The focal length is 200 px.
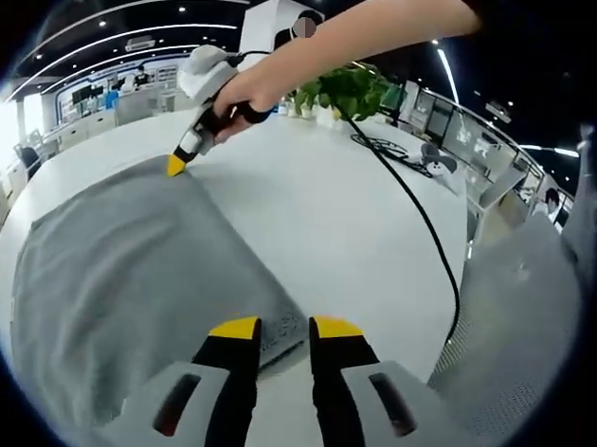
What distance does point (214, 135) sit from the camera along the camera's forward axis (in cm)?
23.7

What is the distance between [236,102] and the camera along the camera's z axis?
0.215m

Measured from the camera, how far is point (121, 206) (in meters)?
0.198

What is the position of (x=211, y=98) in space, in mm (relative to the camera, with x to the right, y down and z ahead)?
(-107, -158, 199)

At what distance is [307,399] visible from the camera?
0.096 meters

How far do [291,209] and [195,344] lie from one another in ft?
0.614

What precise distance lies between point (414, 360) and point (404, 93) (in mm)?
2096

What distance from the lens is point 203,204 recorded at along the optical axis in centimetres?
23.2

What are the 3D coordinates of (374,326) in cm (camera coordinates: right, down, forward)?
(6.6, 8.8, 14.8)

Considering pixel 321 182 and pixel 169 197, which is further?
pixel 321 182

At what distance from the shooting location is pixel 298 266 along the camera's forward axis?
18.6 centimetres

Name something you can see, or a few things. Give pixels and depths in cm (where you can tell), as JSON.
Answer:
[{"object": "grey towel", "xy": [119, 270]}, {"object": "black cable", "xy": [430, 229]}, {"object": "white counter", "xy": [329, 215], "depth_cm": 25.7}, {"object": "green plant", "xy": [347, 91], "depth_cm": 55.3}]

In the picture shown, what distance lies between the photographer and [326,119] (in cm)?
68.7

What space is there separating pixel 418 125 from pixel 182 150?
634.2 centimetres

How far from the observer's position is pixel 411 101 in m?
4.474

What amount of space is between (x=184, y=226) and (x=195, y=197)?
0.191 feet

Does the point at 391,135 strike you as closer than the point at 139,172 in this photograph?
No

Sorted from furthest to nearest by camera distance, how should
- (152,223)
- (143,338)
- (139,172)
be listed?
(139,172), (152,223), (143,338)
